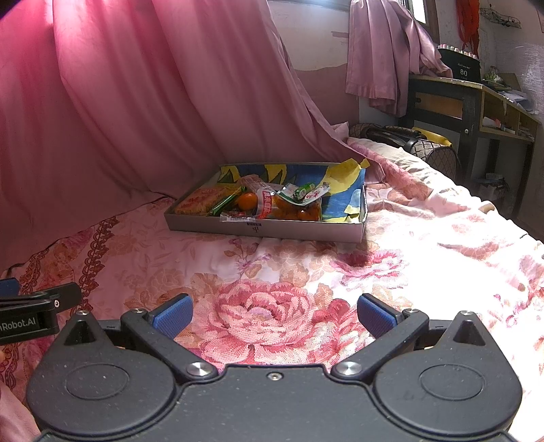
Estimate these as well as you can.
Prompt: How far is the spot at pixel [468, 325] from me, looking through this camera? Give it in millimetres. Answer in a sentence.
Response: The camera sees the spot at pixel [468, 325] at a depth of 70 mm.

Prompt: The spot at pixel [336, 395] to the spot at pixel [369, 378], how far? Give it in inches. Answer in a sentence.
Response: A string stretched from the spot at pixel [336, 395] to the spot at pixel [369, 378] would measure 0.5 in.

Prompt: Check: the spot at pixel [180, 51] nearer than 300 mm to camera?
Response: no

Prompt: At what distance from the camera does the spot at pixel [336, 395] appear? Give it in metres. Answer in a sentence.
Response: The distance from the camera to the spot at pixel [336, 395] is 0.048 m.

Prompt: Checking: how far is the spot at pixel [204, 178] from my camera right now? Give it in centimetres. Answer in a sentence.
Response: Along the camera's viewing axis, the spot at pixel [204, 178] is 59.6 cm out.

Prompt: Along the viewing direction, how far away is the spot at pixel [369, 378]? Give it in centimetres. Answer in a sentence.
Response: The distance between the lens and the spot at pixel [369, 378] is 5.5 cm.

